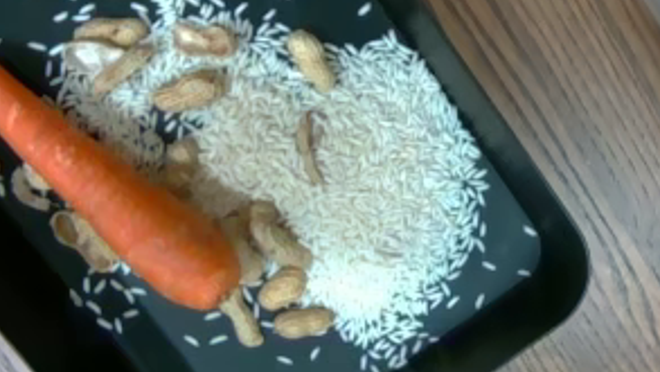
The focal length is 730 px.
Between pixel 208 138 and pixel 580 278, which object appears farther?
pixel 208 138

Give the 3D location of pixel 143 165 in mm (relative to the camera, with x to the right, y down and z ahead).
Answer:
(-71, -8, 302)

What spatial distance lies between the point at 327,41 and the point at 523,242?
0.367 feet

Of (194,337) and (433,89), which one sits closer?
(433,89)

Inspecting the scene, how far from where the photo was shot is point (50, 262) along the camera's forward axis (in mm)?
313

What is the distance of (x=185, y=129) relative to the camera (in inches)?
11.77

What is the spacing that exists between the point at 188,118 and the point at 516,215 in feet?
0.44

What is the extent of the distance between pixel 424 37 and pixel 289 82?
0.06m

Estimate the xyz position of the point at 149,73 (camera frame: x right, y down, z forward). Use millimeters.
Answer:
(-67, -43, 299)

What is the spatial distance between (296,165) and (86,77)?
86mm

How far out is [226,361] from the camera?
31.1 centimetres

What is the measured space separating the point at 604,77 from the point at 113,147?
7.72 inches

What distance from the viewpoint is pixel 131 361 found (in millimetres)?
315

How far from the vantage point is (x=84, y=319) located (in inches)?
12.35

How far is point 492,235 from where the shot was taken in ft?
0.96

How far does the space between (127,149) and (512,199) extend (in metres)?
0.15

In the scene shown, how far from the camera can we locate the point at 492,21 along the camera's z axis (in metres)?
0.29

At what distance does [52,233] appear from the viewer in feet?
1.02

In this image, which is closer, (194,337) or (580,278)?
(580,278)

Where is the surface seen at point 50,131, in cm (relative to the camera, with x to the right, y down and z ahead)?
(-10.0, -1.9, 28.8)

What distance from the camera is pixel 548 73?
0.29 meters
